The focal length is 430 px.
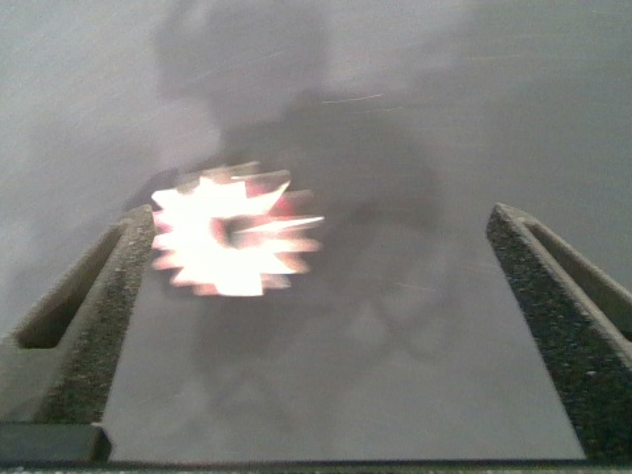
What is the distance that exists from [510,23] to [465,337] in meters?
0.14

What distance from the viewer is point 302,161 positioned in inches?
6.83

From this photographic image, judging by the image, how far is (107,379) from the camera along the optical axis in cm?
8.7

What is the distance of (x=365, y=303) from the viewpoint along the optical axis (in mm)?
204

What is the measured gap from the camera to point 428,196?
0.18m

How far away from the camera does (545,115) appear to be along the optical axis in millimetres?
176

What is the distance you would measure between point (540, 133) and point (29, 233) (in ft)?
0.71

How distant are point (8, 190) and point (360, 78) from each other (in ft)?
0.49

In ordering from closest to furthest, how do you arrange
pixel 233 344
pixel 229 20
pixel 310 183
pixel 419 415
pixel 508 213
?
pixel 508 213, pixel 229 20, pixel 310 183, pixel 233 344, pixel 419 415

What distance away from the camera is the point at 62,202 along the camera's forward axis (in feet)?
0.56

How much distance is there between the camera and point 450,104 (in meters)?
0.17

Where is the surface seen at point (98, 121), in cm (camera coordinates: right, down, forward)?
(-8.4, -4.5, 15.9)

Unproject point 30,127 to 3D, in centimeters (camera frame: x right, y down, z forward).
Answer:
(-11.1, -4.3, 15.7)

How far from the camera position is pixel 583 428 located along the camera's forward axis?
8.7cm

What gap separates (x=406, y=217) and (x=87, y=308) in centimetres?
13.8

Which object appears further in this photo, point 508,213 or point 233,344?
point 233,344

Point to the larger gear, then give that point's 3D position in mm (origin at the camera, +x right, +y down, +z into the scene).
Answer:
(235, 235), at (-29, -1, 150)
